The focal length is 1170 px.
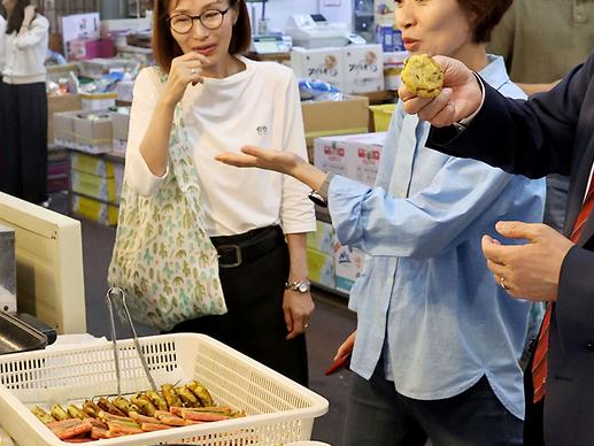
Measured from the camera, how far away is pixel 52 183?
10.2m

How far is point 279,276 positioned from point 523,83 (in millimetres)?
1800

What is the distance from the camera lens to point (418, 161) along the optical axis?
2.53m

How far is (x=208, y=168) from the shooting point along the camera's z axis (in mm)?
3131

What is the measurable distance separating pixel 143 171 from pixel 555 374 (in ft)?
4.91

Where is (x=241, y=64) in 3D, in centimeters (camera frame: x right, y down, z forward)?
(-16, -45, 329)

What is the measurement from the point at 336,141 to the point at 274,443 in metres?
4.27

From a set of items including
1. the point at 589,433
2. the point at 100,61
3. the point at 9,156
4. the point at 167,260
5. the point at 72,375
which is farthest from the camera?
the point at 100,61

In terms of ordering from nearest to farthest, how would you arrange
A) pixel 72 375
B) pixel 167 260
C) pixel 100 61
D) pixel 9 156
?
pixel 72 375 → pixel 167 260 → pixel 9 156 → pixel 100 61

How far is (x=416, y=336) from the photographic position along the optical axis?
97.7 inches

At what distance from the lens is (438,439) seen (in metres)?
2.54

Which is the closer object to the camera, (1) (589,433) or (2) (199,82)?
(1) (589,433)

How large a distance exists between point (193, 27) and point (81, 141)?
6.06 metres

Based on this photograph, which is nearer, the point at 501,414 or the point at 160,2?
the point at 501,414

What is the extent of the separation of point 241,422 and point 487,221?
2.52ft

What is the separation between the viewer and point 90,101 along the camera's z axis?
959cm

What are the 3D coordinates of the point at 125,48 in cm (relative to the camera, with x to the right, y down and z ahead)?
(-190, -193, 1284)

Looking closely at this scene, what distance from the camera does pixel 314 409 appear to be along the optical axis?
1.98 metres

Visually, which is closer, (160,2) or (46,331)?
(46,331)

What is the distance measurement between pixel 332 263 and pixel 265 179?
3285mm

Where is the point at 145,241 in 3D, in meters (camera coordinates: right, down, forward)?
(-0.40, 0.05, 3.09)

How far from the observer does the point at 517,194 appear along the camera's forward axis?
2461 millimetres

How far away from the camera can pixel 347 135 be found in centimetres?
705
